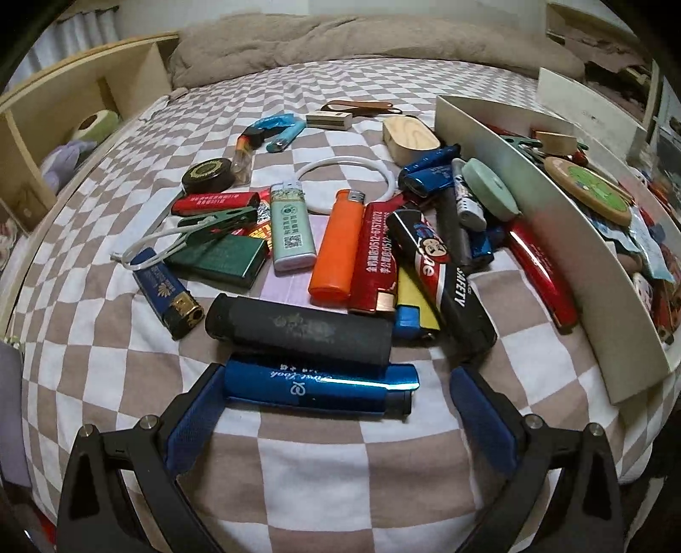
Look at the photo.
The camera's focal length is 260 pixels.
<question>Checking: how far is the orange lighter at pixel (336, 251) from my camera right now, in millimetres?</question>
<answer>Approx. 126 millimeters.</answer>
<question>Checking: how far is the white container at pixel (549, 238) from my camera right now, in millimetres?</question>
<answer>Approx. 125 millimeters.</answer>
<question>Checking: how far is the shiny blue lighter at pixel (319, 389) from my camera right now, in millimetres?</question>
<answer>Approx. 91 millimeters.</answer>
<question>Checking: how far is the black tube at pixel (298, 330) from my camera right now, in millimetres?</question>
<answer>Approx. 94 millimeters.</answer>
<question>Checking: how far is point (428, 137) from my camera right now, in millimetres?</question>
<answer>Approx. 206 millimeters.</answer>
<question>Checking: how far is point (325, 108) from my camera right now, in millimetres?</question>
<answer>Approx. 291 millimeters.</answer>
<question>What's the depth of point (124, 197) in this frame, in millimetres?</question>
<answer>Approx. 211 millimeters.</answer>
